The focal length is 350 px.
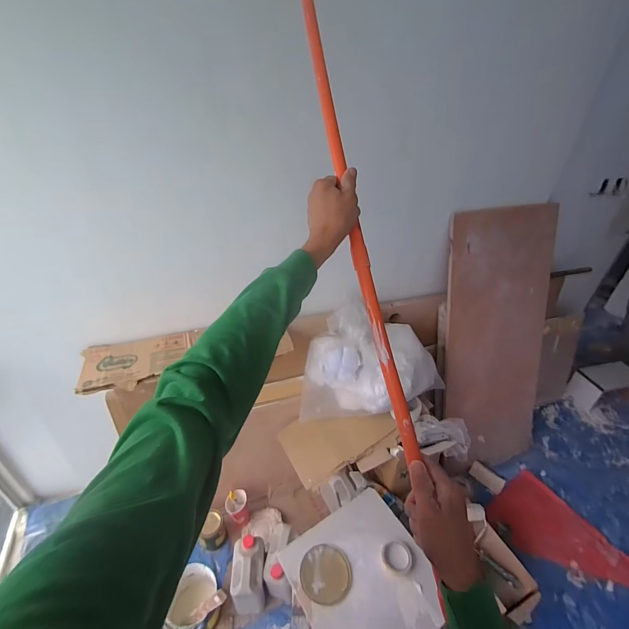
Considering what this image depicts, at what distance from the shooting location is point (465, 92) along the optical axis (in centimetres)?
132.3

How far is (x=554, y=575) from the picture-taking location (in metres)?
1.429

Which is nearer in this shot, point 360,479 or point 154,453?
point 154,453

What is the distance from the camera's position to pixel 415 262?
1.648 m

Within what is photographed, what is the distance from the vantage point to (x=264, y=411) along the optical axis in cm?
158.7

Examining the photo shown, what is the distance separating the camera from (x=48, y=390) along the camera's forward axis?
49.41 inches

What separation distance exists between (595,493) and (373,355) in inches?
58.57

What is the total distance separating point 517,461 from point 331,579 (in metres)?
1.320

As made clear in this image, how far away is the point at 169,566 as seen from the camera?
9.36 inches

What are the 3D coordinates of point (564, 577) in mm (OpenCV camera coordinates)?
(1033, 1086, 1427)

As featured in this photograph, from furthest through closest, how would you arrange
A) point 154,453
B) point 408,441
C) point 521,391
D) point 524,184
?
point 521,391
point 524,184
point 408,441
point 154,453

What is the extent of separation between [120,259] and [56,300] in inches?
9.52

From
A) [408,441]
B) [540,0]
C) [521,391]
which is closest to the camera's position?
[408,441]

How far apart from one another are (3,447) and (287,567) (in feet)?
3.752

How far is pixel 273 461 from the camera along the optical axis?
1.580 meters

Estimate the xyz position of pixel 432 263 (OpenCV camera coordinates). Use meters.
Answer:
(0.543, -0.236, 1.585)

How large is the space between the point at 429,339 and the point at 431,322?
0.081 metres

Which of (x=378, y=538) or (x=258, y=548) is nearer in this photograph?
(x=378, y=538)

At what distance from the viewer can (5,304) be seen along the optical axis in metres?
1.066

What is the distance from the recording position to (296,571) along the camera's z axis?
3.560ft

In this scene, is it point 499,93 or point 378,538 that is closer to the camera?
point 378,538

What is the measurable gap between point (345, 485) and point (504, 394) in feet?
3.023

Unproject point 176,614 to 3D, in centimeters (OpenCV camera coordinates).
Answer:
(-48.8, 105.9, 121.7)
